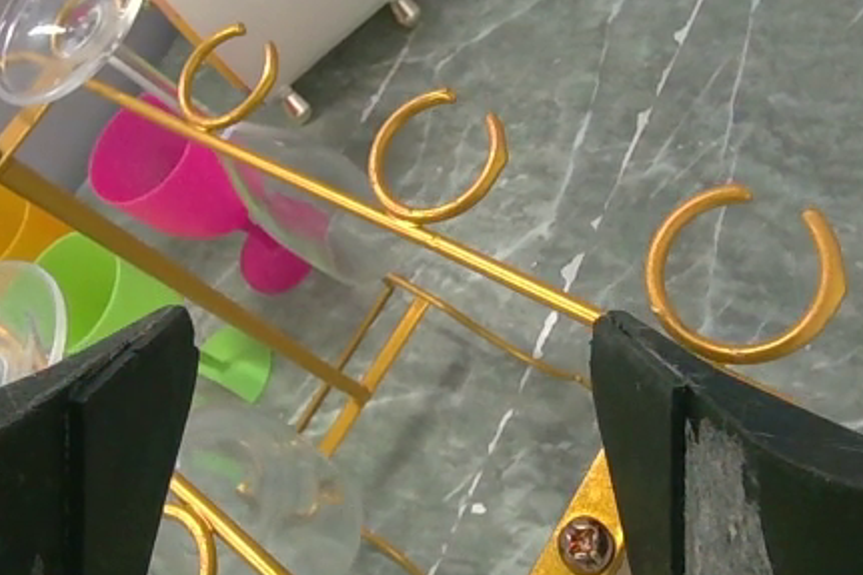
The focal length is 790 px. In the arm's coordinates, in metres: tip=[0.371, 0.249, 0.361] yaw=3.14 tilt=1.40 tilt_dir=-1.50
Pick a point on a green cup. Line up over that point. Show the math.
Green cup: at (109, 293)
Going straight down, the gripper lands at: (680, 541)
Error right in the picture ≈ -0.332 m
Error up in the picture ≈ 0.159 m
Picture right, in the arm's axes = (cos(yaw), sin(yaw)) = (cos(3.14), sin(3.14)) = (-1.000, 0.002)
Picture up, in the arm's axes = (-sin(yaw), cos(yaw)) = (-0.002, -1.000)
Move = error right * picture right + error up * picture up = -0.332 * (-1.000, 0.002) + 0.159 * (-0.002, -1.000) = (0.332, -0.160) m
Target = tip + move = (0.371, 0.249) + (0.332, -0.160) = (0.703, 0.089) m
Distance to move = sqrt(0.332^2 + (-0.160)^2) = 0.369 m
Lined up already (within 0.02 m)? 0.369 >= 0.02, so no
